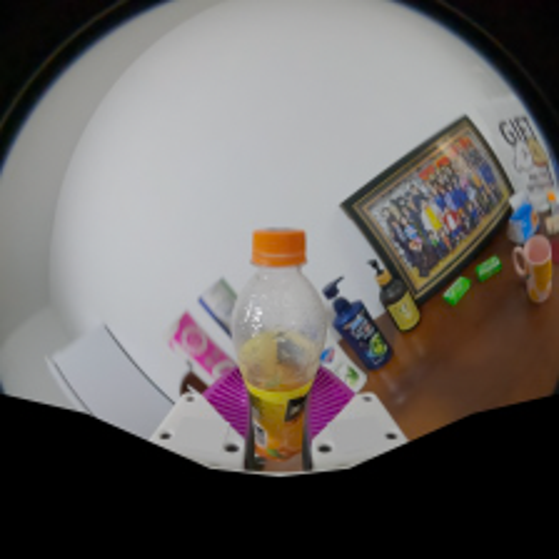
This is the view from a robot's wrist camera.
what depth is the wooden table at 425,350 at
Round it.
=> around 15 in
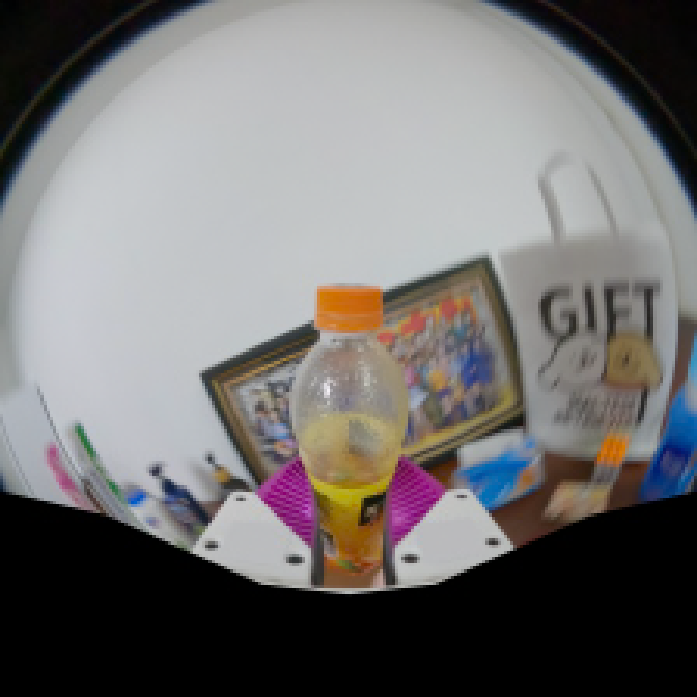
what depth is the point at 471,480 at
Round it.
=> around 13 in
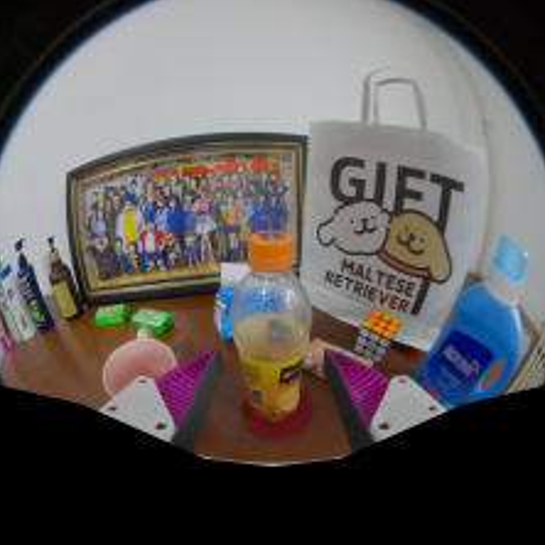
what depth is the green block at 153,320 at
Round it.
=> around 14 in
